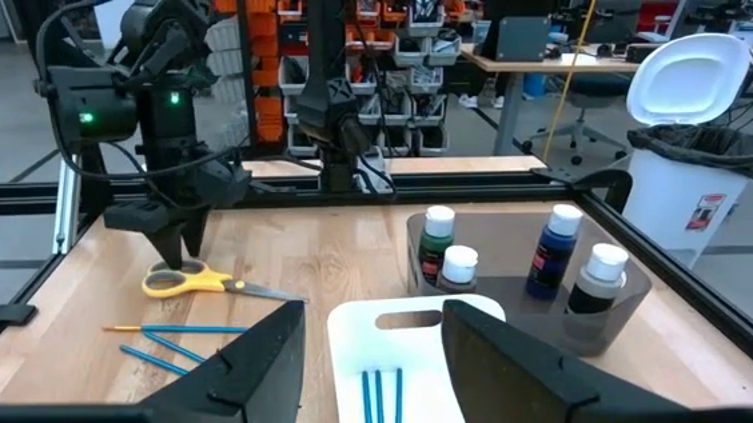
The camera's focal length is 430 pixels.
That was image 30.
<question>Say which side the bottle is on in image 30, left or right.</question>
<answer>Right.</answer>
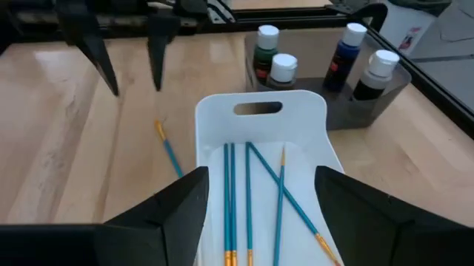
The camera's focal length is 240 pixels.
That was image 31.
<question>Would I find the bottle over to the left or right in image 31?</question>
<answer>Right.</answer>
